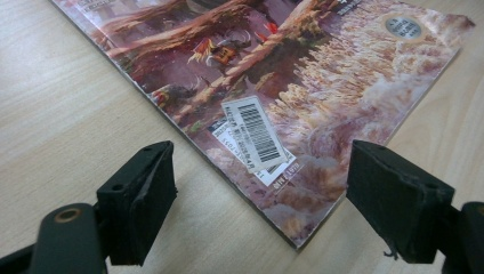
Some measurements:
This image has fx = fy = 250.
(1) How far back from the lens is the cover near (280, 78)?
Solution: 13.7cm.
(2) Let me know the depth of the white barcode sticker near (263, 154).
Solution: 11.3cm.
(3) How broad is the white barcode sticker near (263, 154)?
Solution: 1.9cm.
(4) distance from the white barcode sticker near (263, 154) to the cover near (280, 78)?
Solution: 4.9cm.
